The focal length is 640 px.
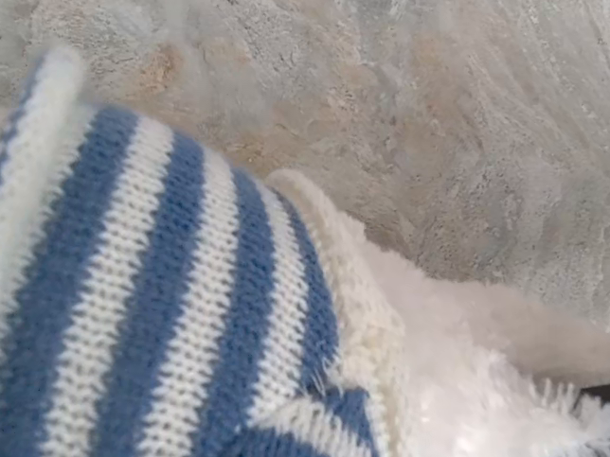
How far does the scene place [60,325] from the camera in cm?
8.8

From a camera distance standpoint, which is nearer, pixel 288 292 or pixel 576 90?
pixel 288 292

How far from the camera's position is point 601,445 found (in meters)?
0.141

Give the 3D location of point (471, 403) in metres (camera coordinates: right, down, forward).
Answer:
(0.038, 0.038, 0.140)

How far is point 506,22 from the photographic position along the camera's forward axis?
1.307 ft

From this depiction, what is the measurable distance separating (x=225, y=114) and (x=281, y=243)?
196mm

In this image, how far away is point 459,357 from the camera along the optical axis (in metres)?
0.145

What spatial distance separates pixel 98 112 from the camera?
109mm

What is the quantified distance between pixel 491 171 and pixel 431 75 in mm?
60

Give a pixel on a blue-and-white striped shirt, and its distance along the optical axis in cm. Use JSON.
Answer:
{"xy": [144, 344], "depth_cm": 9.2}

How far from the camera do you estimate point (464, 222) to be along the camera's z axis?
0.339m

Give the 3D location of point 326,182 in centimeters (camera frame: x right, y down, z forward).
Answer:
(1.0, -1.9, 31.2)

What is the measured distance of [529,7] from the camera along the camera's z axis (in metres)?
0.411

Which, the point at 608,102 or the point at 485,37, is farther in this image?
the point at 608,102

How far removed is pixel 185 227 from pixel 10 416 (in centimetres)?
3.7

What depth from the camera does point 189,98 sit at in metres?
0.296

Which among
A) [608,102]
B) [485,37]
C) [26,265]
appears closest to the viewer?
[26,265]

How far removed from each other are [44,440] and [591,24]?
44.0cm
